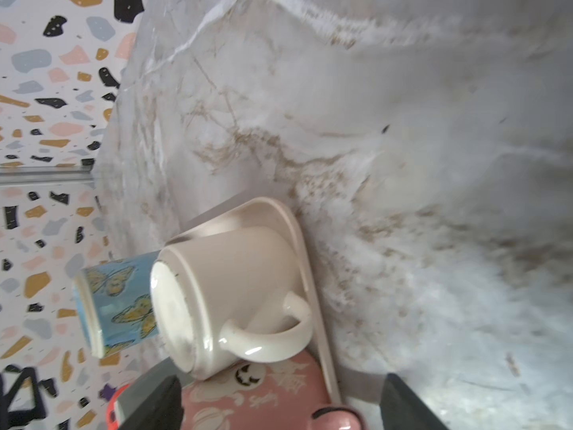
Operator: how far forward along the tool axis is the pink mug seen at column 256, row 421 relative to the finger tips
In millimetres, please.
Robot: 30 millimetres
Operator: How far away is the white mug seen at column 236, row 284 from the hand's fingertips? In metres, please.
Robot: 0.076 metres
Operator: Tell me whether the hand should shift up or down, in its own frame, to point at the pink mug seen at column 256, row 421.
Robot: down
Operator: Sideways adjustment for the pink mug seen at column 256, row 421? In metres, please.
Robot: 0.015 metres to the left
